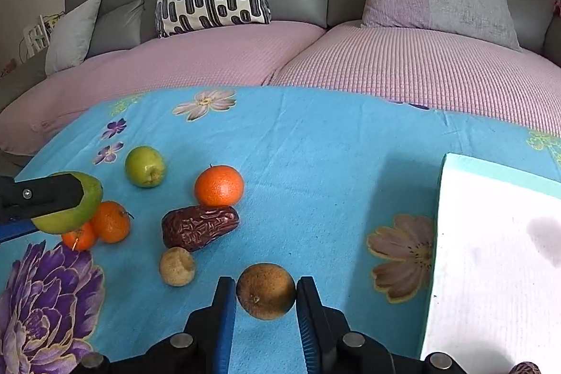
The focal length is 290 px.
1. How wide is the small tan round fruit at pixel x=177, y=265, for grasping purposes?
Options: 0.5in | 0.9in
0.9in
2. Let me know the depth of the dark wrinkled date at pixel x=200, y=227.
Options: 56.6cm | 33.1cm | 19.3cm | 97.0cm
19.3cm
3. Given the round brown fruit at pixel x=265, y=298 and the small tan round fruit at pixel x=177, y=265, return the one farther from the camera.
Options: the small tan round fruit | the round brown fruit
the small tan round fruit
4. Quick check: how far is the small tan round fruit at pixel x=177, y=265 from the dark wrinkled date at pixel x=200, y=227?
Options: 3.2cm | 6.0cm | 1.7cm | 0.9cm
3.2cm
